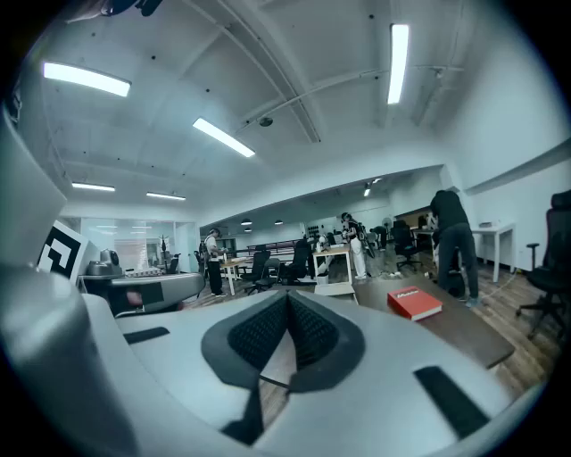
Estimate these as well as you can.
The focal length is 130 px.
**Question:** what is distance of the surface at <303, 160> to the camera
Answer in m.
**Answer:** 3.06

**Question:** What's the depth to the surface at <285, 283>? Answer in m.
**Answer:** 2.94

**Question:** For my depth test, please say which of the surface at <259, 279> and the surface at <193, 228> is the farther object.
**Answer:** surface at <193, 228>

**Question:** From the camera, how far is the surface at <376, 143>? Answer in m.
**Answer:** 2.31

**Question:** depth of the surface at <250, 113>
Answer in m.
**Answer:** 2.10

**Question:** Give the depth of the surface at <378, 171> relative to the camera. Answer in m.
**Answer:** 2.30

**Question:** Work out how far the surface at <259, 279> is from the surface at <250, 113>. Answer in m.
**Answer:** 3.36

